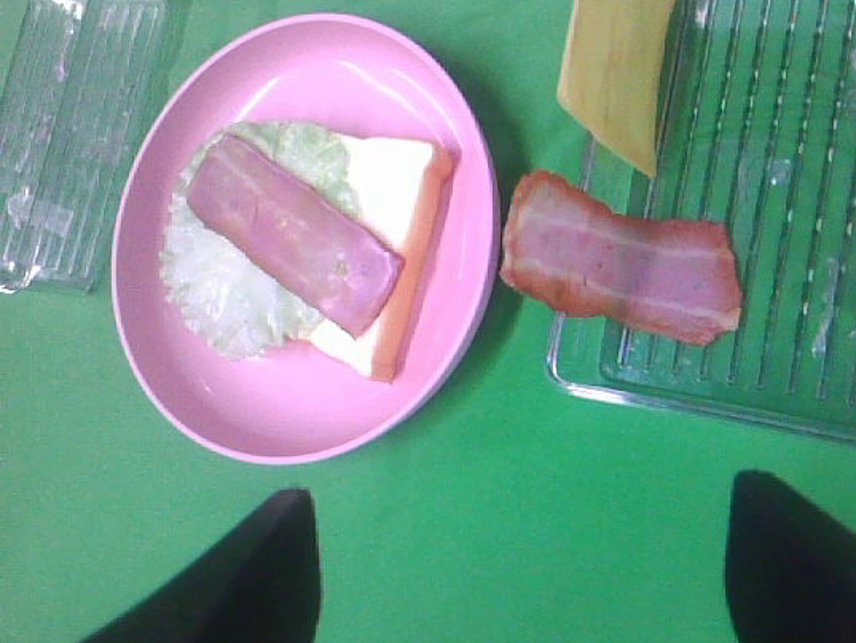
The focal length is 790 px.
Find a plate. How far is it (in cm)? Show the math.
Position in the image: (345, 72)
Opposite edges: (305, 15), (305, 461)
Size in the image = 461 - 15 = 446 px
Physical size ~ 21.4 cm
Depth = focal length * physical size / size in the image = 790 * 21.4 / 446 = 37.9 cm
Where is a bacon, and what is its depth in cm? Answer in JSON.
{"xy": [579, 256], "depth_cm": 29.6}
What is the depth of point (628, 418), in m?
0.329
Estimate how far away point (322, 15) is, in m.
0.384
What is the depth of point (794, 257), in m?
0.312
